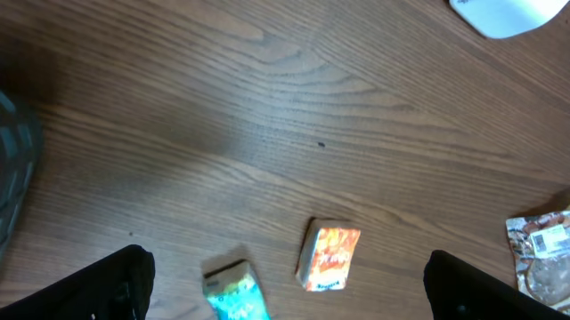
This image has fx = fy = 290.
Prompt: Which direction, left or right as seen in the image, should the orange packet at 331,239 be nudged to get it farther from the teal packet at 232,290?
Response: Right.

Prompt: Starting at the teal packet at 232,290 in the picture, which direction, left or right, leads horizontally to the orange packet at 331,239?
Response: Right.

